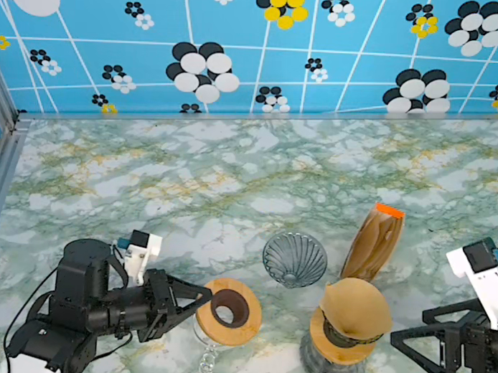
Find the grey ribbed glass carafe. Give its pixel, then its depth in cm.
(324, 371), 79.2 cm
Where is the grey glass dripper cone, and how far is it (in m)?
(292, 259), 0.952 m
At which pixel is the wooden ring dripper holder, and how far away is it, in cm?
(340, 351), 78.1 cm
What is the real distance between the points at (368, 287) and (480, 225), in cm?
39.6
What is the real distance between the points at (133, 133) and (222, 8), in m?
0.35
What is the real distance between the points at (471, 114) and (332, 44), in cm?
39.5
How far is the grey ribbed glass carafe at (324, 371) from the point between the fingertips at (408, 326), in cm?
20.2
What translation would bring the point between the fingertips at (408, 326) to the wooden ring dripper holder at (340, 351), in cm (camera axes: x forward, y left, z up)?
13.8, 5.4, -8.0
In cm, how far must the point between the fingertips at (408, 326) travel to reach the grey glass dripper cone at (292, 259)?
32.8
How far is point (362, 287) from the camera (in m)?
0.78
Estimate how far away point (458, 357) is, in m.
0.55
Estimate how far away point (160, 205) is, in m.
1.07
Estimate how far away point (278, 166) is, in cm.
114.2
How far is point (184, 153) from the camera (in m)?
1.17
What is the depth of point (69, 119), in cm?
122.3
